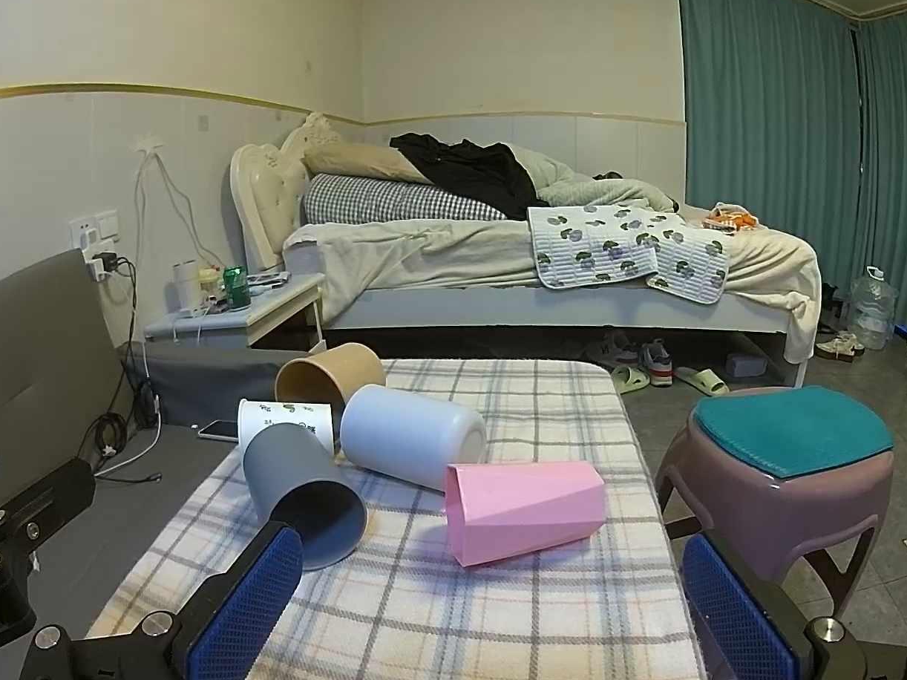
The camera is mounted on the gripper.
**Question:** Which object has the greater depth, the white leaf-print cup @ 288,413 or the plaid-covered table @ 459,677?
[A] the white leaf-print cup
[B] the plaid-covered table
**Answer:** [A]

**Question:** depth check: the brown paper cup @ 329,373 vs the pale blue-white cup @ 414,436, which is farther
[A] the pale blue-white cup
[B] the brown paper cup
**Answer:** [B]

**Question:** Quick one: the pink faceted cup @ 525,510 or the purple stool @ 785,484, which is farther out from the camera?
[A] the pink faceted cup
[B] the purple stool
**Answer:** [B]

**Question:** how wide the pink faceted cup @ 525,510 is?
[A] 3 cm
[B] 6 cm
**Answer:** [B]

